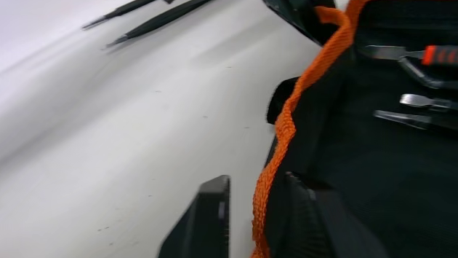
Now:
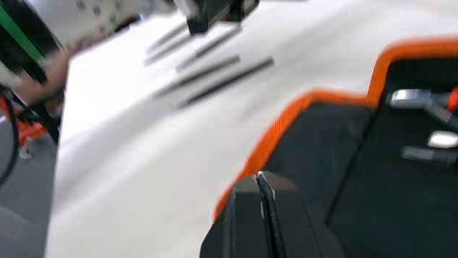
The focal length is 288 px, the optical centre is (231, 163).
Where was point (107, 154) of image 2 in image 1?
[30, 103]
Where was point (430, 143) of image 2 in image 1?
[402, 102]
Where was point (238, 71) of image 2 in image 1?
out of view
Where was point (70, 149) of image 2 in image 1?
out of view
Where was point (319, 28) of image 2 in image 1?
out of view
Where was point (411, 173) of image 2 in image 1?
[382, 133]
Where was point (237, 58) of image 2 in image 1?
out of view
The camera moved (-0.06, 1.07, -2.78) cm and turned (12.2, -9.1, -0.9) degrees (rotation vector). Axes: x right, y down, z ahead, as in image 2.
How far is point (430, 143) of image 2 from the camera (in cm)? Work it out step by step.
In image 1: (402, 102)
Lens distortion: small
Corrected for the turn = (402, 102) rotated by (-12.2, 9.1, 0.9) degrees = (467, 164)
Shift in x = 467 - 430 = 37 px
Pixels from centre = 467 - 231 = 236 px
Depth = (focal length * move right - pixels from centre * move ahead) / shift = (288 * (-0.06) - 236 * (-2.78)) / 37 = (-17.28 - (-656.08)) / 37 = 638.8 / 37 = 17.3 cm
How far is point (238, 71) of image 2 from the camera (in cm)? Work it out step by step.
In image 1: out of view, so can't triangulate
Depth: about 33.7 cm
